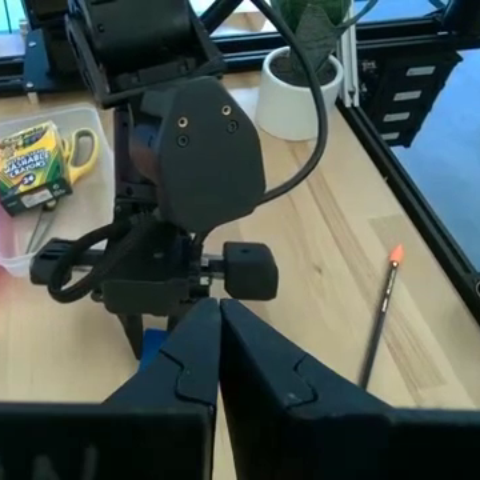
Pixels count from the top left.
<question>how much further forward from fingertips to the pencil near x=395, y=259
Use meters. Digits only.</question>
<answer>0.305</answer>
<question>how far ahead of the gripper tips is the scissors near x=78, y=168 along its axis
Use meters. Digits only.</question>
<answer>0.396</answer>
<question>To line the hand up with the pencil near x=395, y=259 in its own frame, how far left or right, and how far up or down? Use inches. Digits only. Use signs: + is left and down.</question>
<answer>-8.1, 4.2</answer>
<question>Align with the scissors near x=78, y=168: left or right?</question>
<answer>left</answer>
